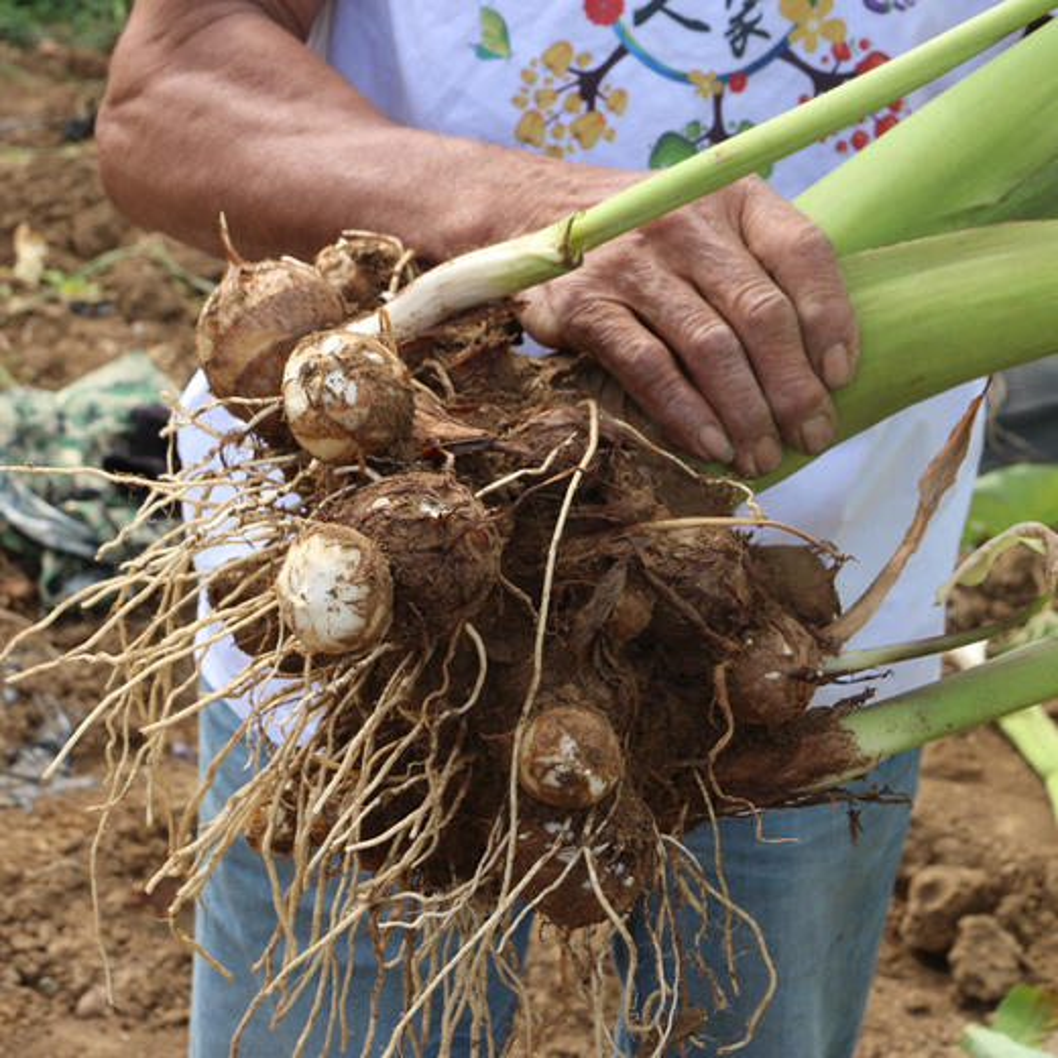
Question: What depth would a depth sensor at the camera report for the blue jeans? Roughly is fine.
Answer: 108 cm

